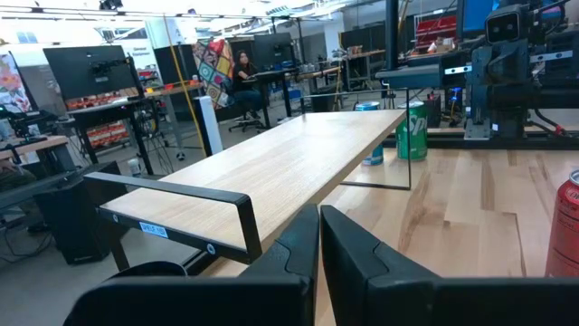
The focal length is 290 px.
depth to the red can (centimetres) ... 24.4
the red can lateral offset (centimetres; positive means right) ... 21.8
